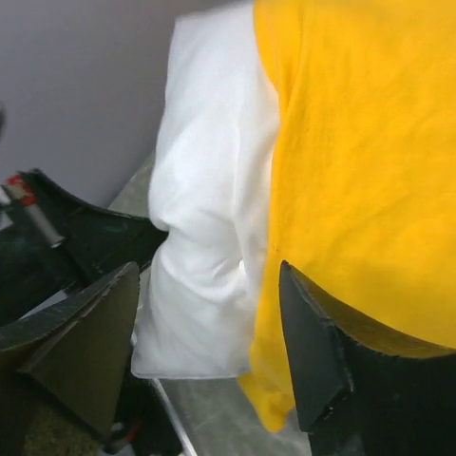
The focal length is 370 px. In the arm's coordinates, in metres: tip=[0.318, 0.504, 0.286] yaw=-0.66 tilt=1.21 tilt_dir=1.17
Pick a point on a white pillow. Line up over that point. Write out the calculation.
White pillow: at (208, 218)
Where the gripper would land: (257, 281)
Error right in the image: about -0.038 m
Error up in the image: about 0.040 m
Image right, in the arm's axes = (cos(yaw), sin(yaw)) = (cos(-0.66), sin(-0.66)) = (0.790, -0.613)
Image up, in the arm's axes = (-sin(yaw), cos(yaw)) = (0.613, 0.790)
Move = error right * image right + error up * image up = -0.038 * (0.790, -0.613) + 0.040 * (0.613, 0.790) = (-0.006, 0.055) m
Target = tip + move = (0.318, 0.504) + (-0.006, 0.055) = (0.312, 0.559) m
Distance to move = sqrt((-0.006)^2 + 0.055^2) = 0.055 m
Lined up before moving (within 0.02 m)? 0.055 >= 0.02, so no
